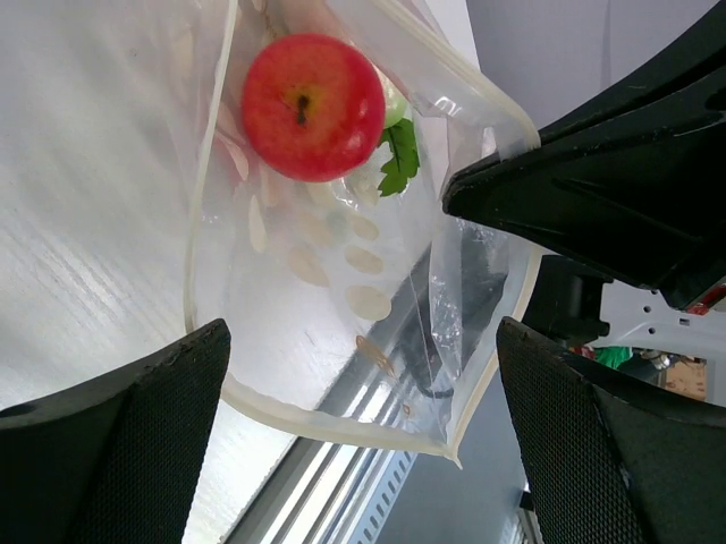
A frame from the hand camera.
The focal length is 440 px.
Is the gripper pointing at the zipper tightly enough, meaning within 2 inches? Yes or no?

no

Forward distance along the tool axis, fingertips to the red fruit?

5.5 inches

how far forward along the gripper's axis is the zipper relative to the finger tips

4.0 inches

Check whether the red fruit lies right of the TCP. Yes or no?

no

